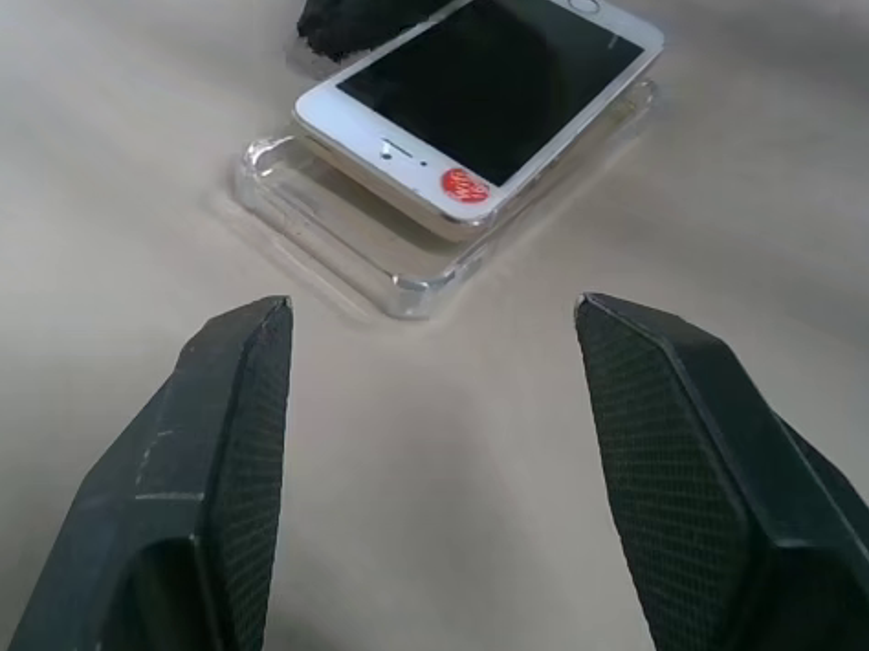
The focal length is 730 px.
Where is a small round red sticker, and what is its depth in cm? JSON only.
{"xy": [462, 186], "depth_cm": 16.3}
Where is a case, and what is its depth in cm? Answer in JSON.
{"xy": [352, 239], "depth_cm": 17.0}
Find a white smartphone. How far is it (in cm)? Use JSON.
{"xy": [446, 120], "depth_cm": 17.6}
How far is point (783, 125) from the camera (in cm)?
22.1
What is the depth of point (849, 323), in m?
0.170
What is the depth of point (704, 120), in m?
0.220
